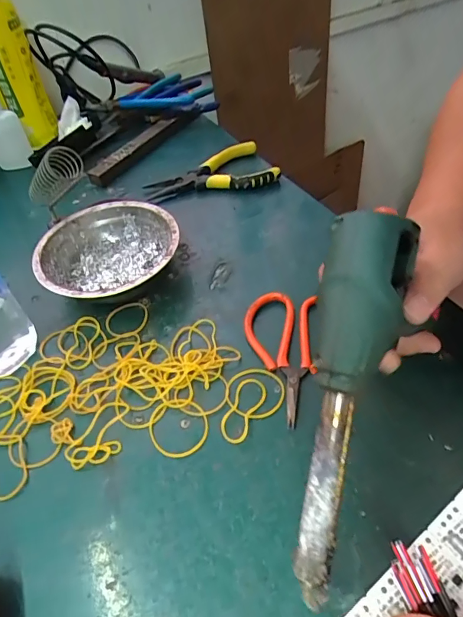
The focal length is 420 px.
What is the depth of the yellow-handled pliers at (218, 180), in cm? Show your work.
Edge pixels: (146, 199), (280, 168)
Real size across the line of sight ≈ 15.2 cm
Apparent size = √((280 − 146)² + (199 − 168)²) = 138 px
Depth = focal length × real size / apparent size = 420 × 15.2 / 138 = 46.3 cm
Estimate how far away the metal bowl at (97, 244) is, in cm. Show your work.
Edge pixels: (35, 278), (176, 221)
Real size across the line of sight ≈ 13.9 cm
Apparent size = √((176 − 35)² + (278 − 221)²) = 152 px
Depth = focal length × real size / apparent size = 420 × 13.9 / 152 = 38.4 cm
